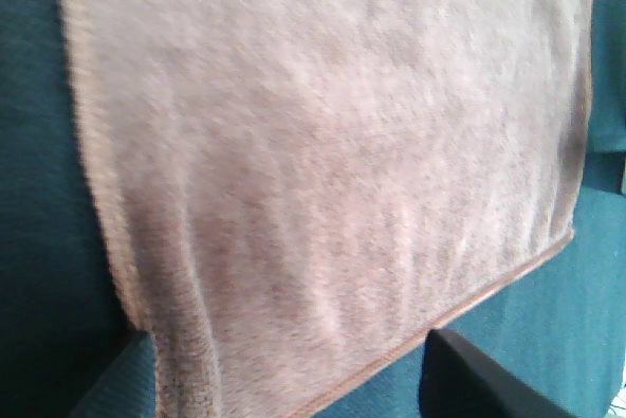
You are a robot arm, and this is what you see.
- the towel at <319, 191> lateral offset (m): right by 0.011
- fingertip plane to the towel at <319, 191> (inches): 2.1
